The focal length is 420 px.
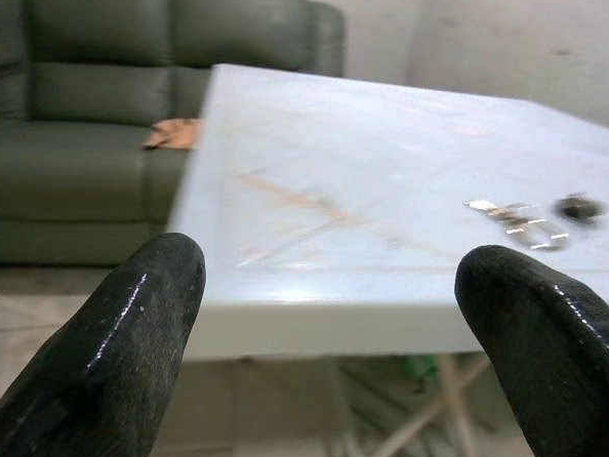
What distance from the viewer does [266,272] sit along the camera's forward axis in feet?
0.78

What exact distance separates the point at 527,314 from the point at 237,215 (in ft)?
0.76

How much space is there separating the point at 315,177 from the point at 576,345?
1.046 feet

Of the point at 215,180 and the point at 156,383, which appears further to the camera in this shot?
the point at 215,180

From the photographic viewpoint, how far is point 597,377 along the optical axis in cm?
6.0

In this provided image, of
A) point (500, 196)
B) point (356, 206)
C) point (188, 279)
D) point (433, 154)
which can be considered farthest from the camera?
point (433, 154)

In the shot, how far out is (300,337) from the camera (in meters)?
0.22

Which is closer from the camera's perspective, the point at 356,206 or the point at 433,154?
the point at 356,206

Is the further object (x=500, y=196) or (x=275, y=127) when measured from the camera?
(x=275, y=127)

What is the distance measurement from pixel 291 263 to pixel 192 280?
158 mm

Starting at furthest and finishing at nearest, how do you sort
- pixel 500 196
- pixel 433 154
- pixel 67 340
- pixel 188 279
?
pixel 433 154, pixel 500 196, pixel 188 279, pixel 67 340

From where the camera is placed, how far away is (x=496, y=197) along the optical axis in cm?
39.3

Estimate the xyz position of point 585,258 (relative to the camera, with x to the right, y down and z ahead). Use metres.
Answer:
(0.209, 0.022, 0.307)

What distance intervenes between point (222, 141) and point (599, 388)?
40.7cm

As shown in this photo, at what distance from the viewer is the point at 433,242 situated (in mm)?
298

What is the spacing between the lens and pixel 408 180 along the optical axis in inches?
15.86

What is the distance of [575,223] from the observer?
0.36 metres

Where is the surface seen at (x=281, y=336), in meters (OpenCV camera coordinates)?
(-0.012, 0.056, 0.217)

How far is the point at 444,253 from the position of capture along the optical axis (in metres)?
0.28

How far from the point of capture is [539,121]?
2.516 feet

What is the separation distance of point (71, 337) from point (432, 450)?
104.0 centimetres

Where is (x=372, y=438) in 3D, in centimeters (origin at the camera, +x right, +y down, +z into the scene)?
(15.5, 47.5, 94.5)

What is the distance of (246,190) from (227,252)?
0.09m
